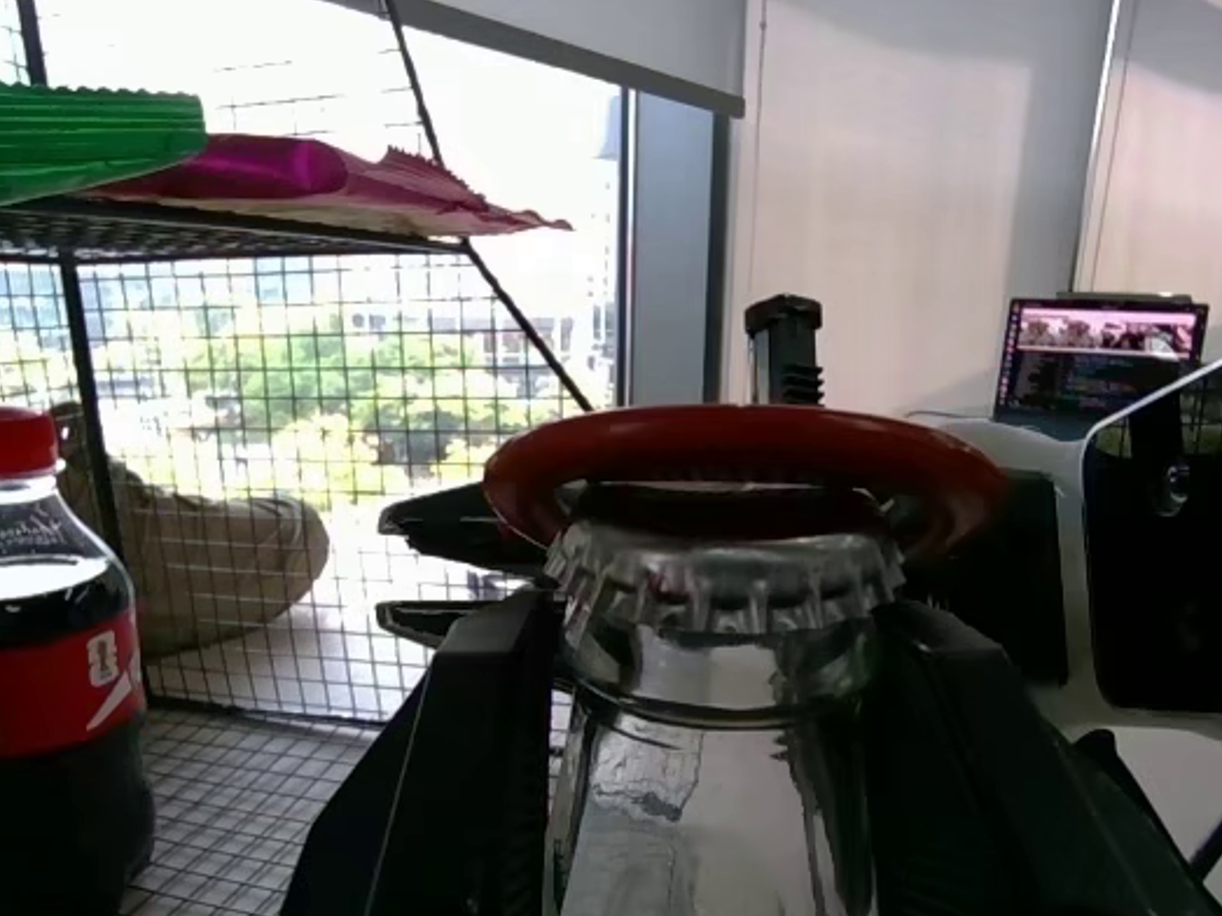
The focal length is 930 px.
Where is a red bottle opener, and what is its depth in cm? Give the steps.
Position in the image: (744, 466)
Opposite edges: (485, 470), (1008, 483)
Apparent size = √((1008 − 485)² + (483 − 470)²) = 523 px
Real size ≈ 4.6 cm
Distance = focal length × real size / apparent size = 930 × 4.6 / 523 = 8.2 cm
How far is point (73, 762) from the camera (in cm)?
26.0
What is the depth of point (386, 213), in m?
0.229
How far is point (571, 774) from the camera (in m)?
0.092
